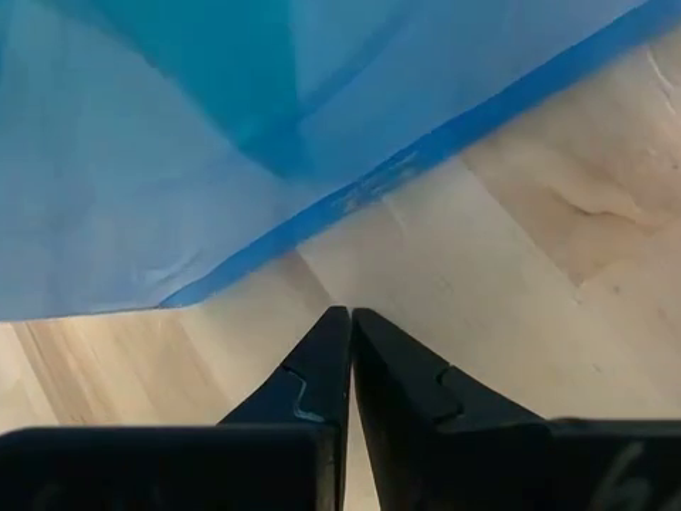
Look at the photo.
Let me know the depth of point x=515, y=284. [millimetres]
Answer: 92
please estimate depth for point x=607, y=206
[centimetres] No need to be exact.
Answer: 9
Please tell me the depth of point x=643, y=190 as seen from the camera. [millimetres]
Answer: 83
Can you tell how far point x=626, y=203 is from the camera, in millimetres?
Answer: 84
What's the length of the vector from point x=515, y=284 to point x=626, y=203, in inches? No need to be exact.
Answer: 1
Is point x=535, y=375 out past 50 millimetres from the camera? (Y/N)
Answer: Y.
